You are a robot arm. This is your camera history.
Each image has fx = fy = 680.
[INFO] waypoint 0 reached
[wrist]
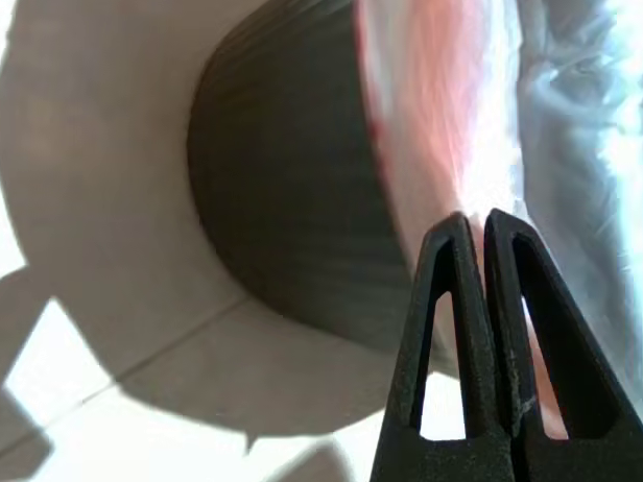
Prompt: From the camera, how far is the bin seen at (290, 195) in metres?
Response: 0.264

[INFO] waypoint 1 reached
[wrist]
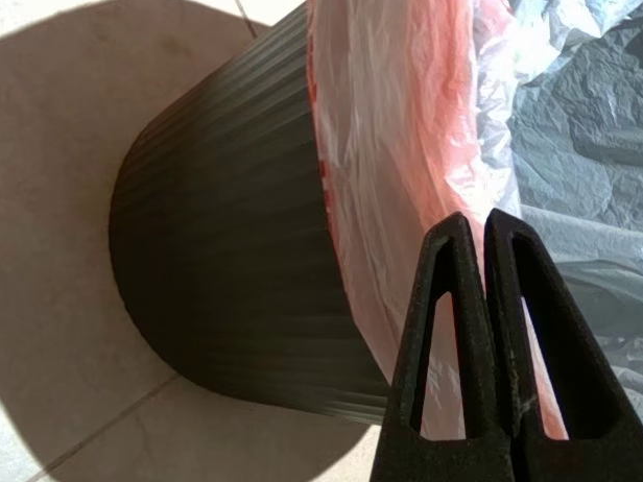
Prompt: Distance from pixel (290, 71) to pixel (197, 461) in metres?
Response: 0.243

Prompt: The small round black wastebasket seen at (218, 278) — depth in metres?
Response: 0.299

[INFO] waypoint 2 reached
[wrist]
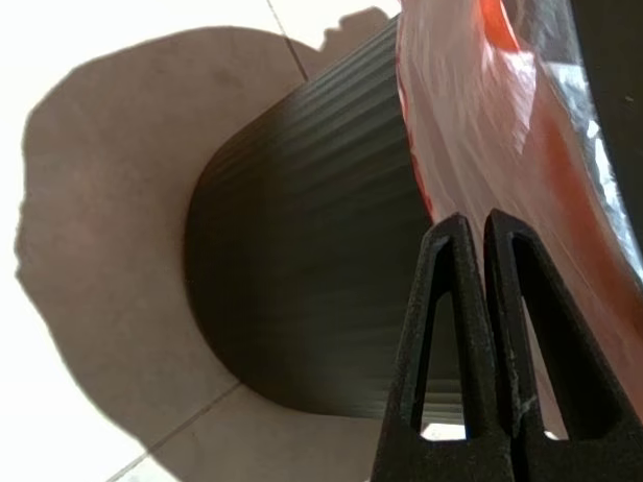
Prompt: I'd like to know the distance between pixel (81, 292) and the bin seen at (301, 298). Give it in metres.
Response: 0.130

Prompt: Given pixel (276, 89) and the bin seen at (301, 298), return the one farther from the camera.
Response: pixel (276, 89)

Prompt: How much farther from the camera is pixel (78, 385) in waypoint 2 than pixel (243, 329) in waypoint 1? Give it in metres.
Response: 0.058

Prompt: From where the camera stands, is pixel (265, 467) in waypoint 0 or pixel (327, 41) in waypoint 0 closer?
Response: pixel (327, 41) in waypoint 0

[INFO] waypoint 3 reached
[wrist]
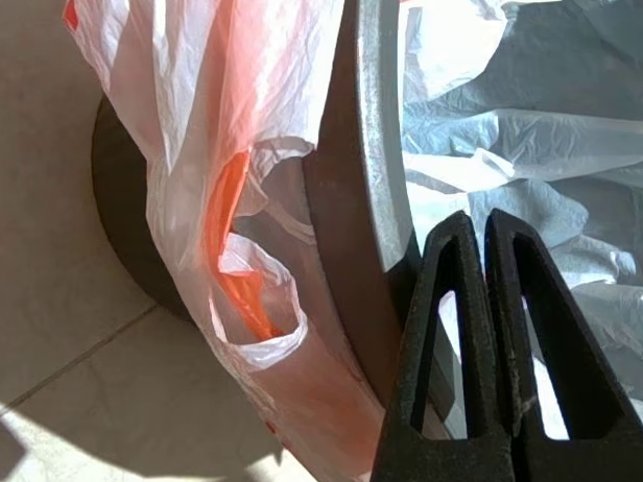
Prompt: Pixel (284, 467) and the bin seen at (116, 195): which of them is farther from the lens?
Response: pixel (284, 467)

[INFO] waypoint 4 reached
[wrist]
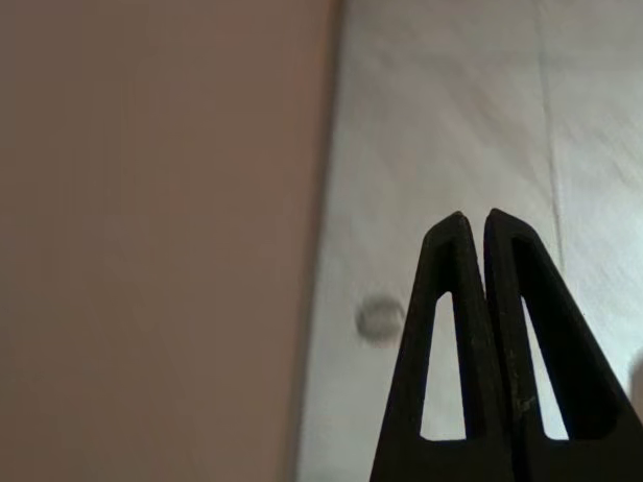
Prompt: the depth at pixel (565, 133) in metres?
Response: 0.935

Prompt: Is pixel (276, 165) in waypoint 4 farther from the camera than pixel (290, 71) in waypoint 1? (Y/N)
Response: Y

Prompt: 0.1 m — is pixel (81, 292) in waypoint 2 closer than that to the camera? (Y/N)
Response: N

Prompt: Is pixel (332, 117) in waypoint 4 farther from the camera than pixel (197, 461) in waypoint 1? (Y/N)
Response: Y

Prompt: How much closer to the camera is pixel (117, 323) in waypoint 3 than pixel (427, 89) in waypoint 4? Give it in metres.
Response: 0.632

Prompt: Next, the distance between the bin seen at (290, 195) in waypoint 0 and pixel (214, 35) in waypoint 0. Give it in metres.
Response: 0.146

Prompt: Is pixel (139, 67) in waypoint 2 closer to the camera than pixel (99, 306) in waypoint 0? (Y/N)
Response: N

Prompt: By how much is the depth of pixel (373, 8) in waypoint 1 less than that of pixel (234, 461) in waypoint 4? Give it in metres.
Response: 0.420

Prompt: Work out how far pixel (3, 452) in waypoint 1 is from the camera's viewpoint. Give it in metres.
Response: 0.339

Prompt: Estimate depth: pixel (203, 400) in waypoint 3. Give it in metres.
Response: 0.396

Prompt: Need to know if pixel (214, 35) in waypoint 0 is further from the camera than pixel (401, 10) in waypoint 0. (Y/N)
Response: Y

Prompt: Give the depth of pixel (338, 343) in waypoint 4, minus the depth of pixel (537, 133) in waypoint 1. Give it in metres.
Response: 0.444

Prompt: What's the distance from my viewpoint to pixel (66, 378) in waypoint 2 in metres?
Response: 0.358

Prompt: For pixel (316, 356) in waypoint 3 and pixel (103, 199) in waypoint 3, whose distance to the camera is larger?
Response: pixel (103, 199) in waypoint 3

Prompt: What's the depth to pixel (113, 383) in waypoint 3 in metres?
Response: 0.370

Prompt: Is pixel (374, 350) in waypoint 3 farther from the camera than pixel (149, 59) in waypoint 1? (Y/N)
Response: N

